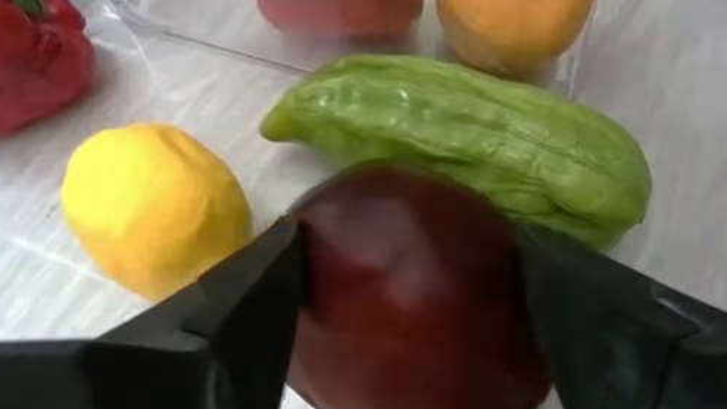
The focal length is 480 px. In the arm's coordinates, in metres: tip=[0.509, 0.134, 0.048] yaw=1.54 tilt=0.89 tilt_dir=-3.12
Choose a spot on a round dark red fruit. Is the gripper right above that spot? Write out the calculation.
Round dark red fruit: at (409, 280)
Where the gripper would land: (410, 246)
Gap right in the image ≈ -0.001 m
Gap up in the image ≈ -0.013 m
Image right, in the arm's axes = (cos(yaw), sin(yaw)) = (cos(1.54), sin(1.54)) = (0.031, 1.000)
Image up, in the arm's axes = (-sin(yaw), cos(yaw)) = (-1.000, 0.031)
Move = gap right * image right + gap up * image up = -0.001 * (0.031, 1.000) + (-0.013) * (-1.000, 0.031) = (0.013, -0.001) m
Goal = tip + move = (0.509, 0.134) + (0.013, -0.001) = (0.522, 0.133) m
Distance to move = sqrt(0.013^2 + (-0.001)^2) = 0.013 m
Lined up (within 0.02 m)? 0.013 < 0.02, so yes
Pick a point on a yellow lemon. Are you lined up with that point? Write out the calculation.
Yellow lemon: at (156, 205)
Where the gripper would land: (410, 246)
Gap right in the image ≈ -0.065 m
Gap up in the image ≈ 0.015 m
Image right, in the arm's axes = (cos(yaw), sin(yaw)) = (cos(1.54), sin(1.54)) = (0.031, 1.000)
Image up, in the arm's axes = (-sin(yaw), cos(yaw)) = (-1.000, 0.031)
Move = gap right * image right + gap up * image up = -0.065 * (0.031, 1.000) + 0.015 * (-1.000, 0.031) = (-0.017, -0.065) m
Goal = tip + move = (0.509, 0.134) + (-0.017, -0.065) = (0.492, 0.069) m
Distance to move = sqrt((-0.017)^2 + (-0.065)^2) = 0.067 m
Lined up (within 0.02 m)? 0.067 >= 0.02, so no
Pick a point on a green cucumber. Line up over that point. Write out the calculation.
Green cucumber: at (470, 141)
Where the gripper would land: (410, 246)
Gap right in the image ≈ 0.017 m
Gap up in the image ≈ 0.029 m
Image right, in the arm's axes = (cos(yaw), sin(yaw)) = (cos(1.54), sin(1.54)) = (0.031, 1.000)
Image up, in the arm's axes = (-sin(yaw), cos(yaw)) = (-1.000, 0.031)
Move = gap right * image right + gap up * image up = 0.017 * (0.031, 1.000) + 0.029 * (-1.000, 0.031) = (-0.028, 0.018) m
Goal = tip + move = (0.509, 0.134) + (-0.028, 0.018) = (0.481, 0.152) m
Distance to move = sqrt((-0.028)^2 + 0.018^2) = 0.033 m
Lined up before the move (within 0.02 m)? 0.033 >= 0.02, so no
